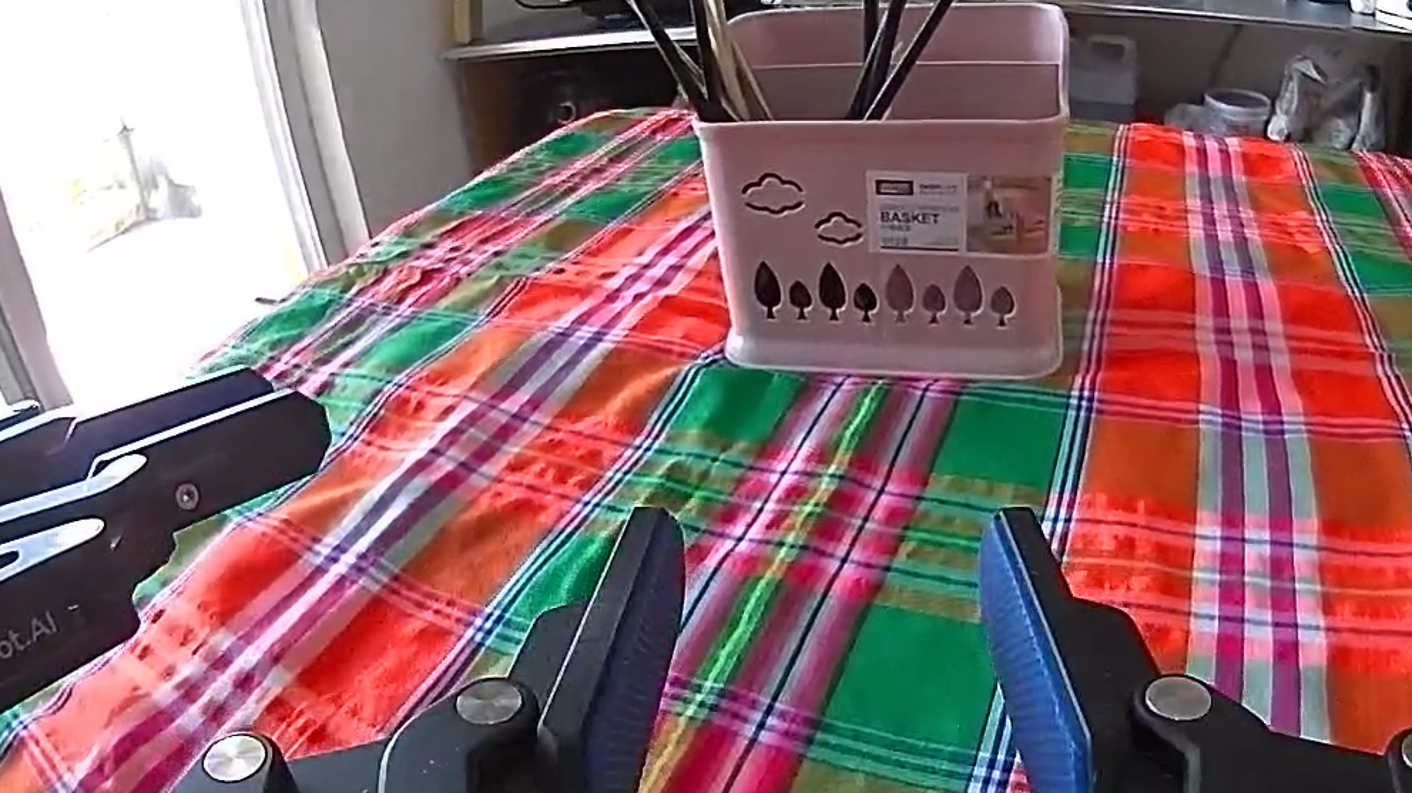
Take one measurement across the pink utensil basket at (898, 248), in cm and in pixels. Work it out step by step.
Actual size ≈ 13.9 cm
Opposite edges: (708, 190), (1059, 190)
Apparent size = 1059 − 708 = 351 px
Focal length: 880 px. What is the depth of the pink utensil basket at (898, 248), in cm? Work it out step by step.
Depth = focal length × actual size ÷ apparent size = 880 × 13.9 ÷ 351 = 34.8 cm
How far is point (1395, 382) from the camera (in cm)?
31.8
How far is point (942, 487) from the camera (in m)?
0.301
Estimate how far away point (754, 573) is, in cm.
27.0
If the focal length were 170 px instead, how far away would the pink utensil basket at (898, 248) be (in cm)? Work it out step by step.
Depth = focal length × actual size ÷ apparent size = 170 × 13.9 ÷ 351 = 6.7 cm
